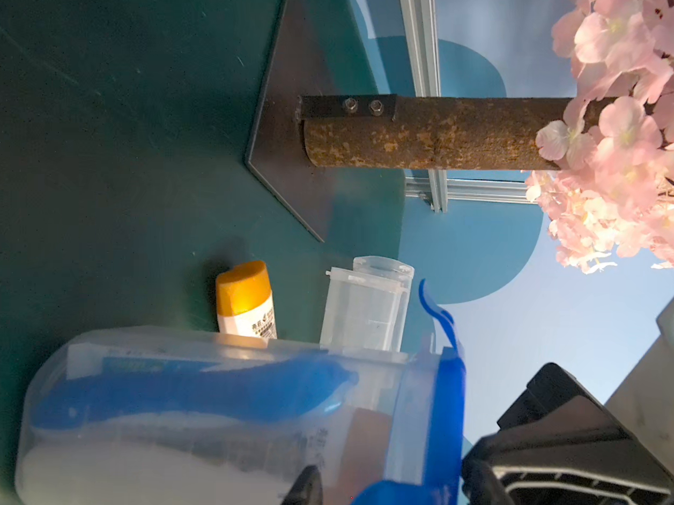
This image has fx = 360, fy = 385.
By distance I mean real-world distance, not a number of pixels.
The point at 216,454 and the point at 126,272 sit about 9.1cm from each other.
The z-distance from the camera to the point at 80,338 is 15.1cm.
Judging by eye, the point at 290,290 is 31.0cm from the camera.
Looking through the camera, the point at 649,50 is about 17.5cm away.
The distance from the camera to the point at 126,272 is 16.9cm.
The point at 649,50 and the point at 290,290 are 28.1cm apart.
